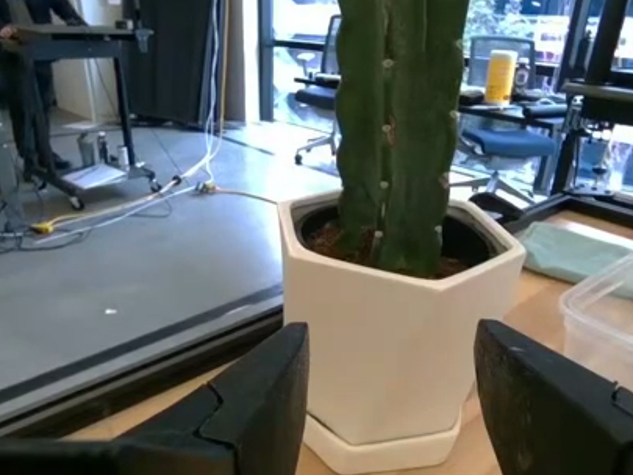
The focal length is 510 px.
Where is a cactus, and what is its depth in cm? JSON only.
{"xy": [402, 10], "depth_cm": 22.0}
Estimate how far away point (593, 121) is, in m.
1.078
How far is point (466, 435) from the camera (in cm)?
34.6
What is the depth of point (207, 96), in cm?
367.2
